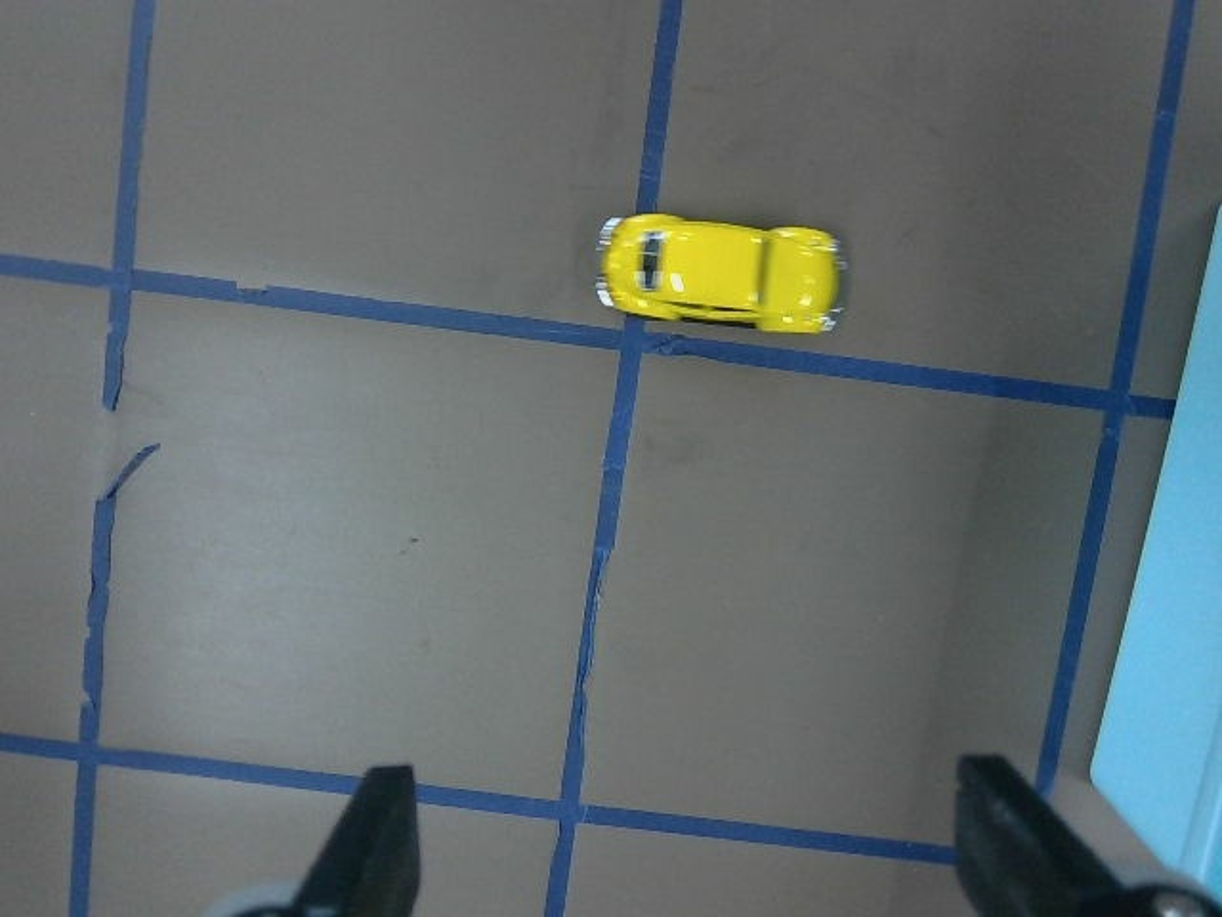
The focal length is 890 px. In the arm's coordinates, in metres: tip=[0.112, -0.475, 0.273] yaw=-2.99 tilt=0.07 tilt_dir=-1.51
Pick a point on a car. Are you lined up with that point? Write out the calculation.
Car: at (673, 268)
Where the gripper would land: (638, 551)
Offset right in the image ≈ 0.018 m
Offset up in the image ≈ 0.134 m
Image right, in the arm's axes = (cos(yaw), sin(yaw)) = (cos(-2.99), sin(-2.99)) = (-0.989, -0.151)
Image up, in the arm's axes = (-sin(yaw), cos(yaw)) = (0.151, -0.989)
Move = offset right × image right + offset up × image up = 0.018 × (-0.989, -0.151) + 0.134 × (0.151, -0.989) = (0.002, -0.135) m
Goal = tip + move = (0.112, -0.475) + (0.002, -0.135) = (0.114, -0.610) m
Length of the move = √(0.002² + (-0.135)²) = 0.135 m
Lined up (within 0.02 m)? 0.135 ≥ 0.02, so no
